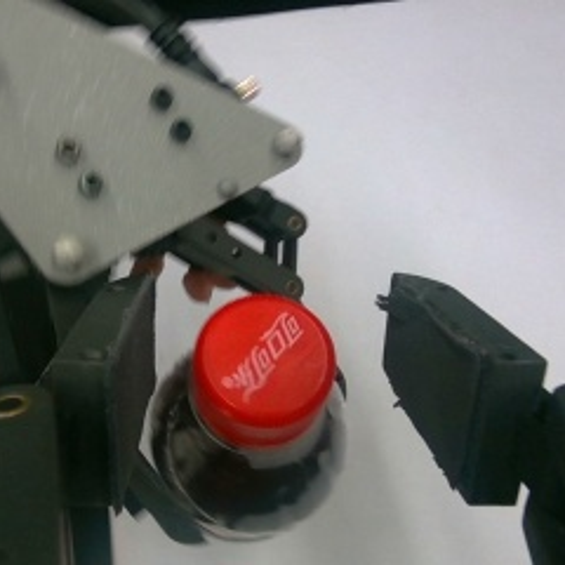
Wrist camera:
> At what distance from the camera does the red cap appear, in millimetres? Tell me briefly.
Looks like 110 mm.
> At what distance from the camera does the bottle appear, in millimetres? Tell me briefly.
Looks like 107 mm.
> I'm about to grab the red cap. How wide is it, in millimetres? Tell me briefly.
Somewhere near 30 mm.
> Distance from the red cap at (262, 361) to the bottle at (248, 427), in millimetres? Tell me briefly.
I'd say 14 mm.
